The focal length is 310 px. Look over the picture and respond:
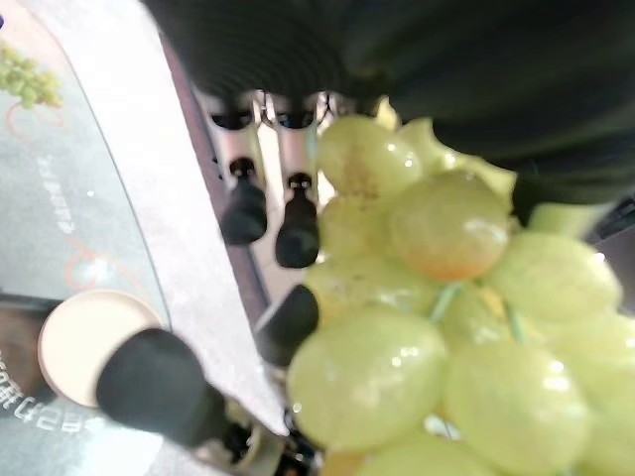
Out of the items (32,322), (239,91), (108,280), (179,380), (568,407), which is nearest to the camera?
(568,407)

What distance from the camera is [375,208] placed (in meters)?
0.095

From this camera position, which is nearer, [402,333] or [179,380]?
[402,333]

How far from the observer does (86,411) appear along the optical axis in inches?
17.43

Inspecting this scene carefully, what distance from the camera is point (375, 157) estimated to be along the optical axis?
0.093 metres

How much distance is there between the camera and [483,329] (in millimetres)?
69

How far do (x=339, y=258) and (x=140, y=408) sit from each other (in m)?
0.124

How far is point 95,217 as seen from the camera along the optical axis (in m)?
0.605

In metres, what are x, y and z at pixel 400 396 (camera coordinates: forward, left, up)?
(0.066, -0.016, -0.030)

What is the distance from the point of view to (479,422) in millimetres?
61

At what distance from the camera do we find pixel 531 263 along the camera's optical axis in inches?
2.73

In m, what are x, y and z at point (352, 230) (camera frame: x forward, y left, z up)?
(0.095, -0.009, 0.008)

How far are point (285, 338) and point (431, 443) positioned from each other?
1.79 inches

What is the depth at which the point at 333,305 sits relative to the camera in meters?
0.083

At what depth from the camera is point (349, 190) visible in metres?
0.099

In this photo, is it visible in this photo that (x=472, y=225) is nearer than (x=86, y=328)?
Yes

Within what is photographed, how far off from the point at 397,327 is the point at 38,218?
2.189 ft

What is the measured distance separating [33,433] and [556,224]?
57.1cm

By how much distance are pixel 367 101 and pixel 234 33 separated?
0.119ft

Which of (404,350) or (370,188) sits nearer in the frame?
(404,350)

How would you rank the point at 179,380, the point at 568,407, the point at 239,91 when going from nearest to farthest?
1. the point at 568,407
2. the point at 239,91
3. the point at 179,380

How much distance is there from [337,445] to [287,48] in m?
0.086

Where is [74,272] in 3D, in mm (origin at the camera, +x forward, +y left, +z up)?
(523, 427, -29)
